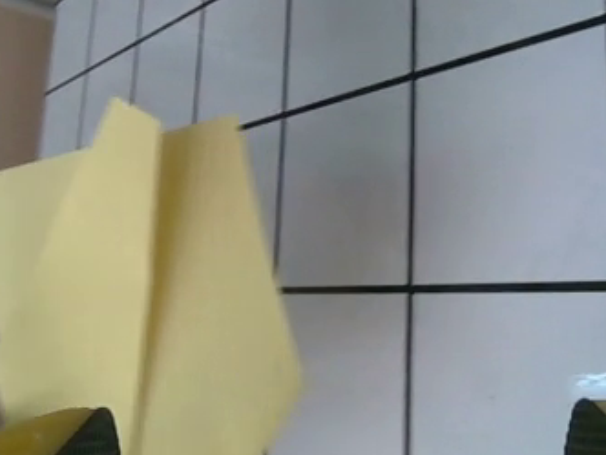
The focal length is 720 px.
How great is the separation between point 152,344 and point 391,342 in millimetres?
133

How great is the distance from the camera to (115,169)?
22.7cm

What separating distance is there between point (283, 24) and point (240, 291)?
23.9cm

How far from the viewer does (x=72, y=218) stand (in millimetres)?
229

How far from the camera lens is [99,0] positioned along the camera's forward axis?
0.66 meters

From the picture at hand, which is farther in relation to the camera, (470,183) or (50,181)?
(470,183)

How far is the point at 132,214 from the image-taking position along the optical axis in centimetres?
22.5

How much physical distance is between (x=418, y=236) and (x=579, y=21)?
0.373 feet

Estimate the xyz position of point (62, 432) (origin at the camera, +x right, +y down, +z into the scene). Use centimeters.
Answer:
(-2.7, 2.3, 8.3)

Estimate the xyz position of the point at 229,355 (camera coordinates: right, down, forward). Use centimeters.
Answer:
(-2.3, 4.0, 23.1)

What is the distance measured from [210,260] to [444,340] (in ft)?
0.40

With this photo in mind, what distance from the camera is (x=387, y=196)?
0.34 m

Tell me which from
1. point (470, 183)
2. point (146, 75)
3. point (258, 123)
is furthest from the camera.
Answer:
point (146, 75)

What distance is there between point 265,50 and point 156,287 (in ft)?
0.80

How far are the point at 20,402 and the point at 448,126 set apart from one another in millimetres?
202

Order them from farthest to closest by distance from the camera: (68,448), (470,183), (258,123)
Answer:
1. (258,123)
2. (470,183)
3. (68,448)

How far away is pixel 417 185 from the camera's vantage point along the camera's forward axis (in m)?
0.33

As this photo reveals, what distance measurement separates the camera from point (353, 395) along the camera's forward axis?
1.134 ft

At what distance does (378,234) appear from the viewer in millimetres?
345

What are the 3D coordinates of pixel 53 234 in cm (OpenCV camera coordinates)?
(-7.9, 0.2, 23.2)

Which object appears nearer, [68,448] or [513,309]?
[68,448]

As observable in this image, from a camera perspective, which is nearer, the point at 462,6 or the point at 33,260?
the point at 33,260

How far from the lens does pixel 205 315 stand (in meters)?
0.23
